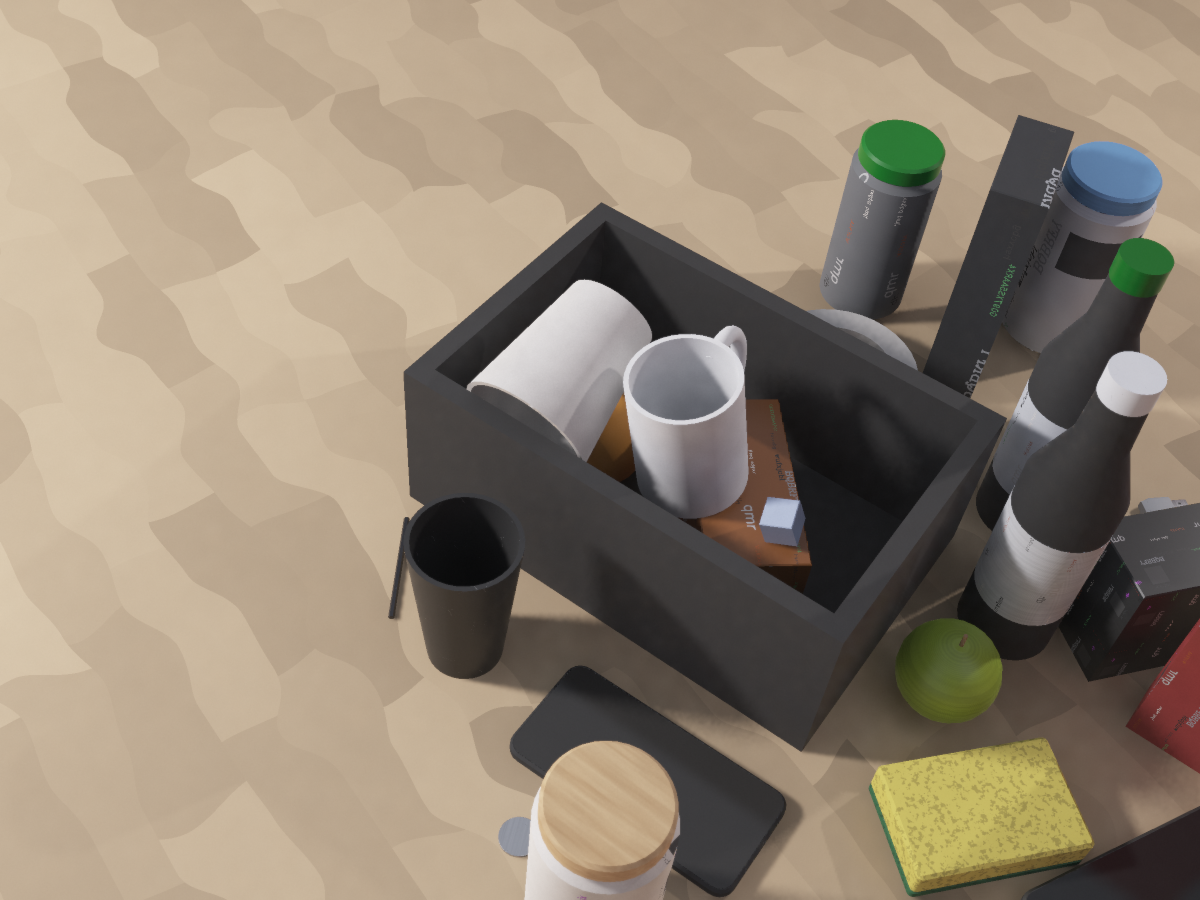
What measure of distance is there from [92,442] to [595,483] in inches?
14.34

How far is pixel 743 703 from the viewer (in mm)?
825

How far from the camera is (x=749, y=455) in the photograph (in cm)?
86.2

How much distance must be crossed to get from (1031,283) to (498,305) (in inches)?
15.73

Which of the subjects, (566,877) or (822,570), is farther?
(822,570)

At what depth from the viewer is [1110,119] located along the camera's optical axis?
1.239m

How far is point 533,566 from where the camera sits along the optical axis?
0.876m

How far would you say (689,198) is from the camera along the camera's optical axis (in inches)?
44.47

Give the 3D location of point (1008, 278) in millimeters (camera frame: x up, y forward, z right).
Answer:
(112, 917, 267)

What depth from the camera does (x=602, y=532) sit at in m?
0.803

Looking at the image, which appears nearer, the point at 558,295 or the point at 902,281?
the point at 558,295

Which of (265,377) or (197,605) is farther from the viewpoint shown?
(265,377)

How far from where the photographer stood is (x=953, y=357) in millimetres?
983

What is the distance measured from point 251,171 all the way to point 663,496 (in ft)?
1.625

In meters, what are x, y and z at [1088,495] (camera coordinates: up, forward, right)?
(-0.024, 0.754, 0.263)

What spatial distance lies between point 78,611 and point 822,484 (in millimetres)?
481

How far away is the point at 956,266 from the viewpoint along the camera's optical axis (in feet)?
3.611

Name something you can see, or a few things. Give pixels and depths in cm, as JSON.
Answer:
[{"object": "phone", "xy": [700, 774], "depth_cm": 79.7}, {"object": "cube", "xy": [782, 521], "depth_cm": 80.3}]
